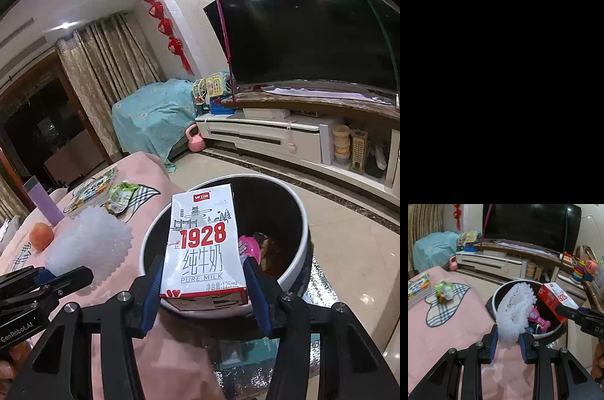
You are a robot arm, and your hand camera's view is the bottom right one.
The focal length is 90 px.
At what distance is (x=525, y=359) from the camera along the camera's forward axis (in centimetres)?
6.7

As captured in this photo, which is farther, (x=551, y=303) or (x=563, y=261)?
(x=563, y=261)

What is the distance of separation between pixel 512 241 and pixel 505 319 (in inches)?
47.15

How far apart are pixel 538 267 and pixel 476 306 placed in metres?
0.917

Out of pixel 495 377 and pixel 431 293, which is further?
pixel 431 293

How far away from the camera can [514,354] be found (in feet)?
0.536

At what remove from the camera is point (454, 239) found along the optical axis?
1.138 m

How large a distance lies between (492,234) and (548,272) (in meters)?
0.923

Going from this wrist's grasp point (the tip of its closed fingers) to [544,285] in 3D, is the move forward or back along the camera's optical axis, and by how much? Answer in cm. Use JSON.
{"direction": "forward", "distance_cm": 4.2}

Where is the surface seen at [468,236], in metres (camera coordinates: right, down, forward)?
(-0.595, -1.023, 1.109)

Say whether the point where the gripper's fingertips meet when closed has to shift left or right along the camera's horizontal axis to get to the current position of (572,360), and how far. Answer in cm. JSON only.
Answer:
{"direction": "right", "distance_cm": 5.1}

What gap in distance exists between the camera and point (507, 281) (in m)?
1.196

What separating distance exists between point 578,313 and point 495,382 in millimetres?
184

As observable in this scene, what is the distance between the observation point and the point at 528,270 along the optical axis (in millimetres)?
1006

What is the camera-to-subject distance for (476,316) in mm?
225

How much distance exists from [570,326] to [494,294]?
2.471 ft

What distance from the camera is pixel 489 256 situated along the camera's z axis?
1.059m

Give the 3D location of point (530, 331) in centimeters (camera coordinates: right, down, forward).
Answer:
(7.3, 8.9, 26.6)

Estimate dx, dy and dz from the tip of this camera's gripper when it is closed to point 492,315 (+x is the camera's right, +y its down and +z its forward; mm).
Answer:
(-33, -4, 97)

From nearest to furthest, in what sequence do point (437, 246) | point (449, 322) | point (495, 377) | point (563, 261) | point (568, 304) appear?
1. point (495, 377)
2. point (568, 304)
3. point (449, 322)
4. point (563, 261)
5. point (437, 246)

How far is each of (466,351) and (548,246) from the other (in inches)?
45.29

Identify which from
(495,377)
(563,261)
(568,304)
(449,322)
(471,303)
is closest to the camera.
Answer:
(495,377)

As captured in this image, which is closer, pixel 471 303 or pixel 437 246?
pixel 471 303

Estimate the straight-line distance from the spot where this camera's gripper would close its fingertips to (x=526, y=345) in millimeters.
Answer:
55

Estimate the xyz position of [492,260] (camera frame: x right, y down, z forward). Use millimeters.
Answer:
(-168, -512, 1067)

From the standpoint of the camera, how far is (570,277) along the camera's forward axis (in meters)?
0.799

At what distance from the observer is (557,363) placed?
6.0cm
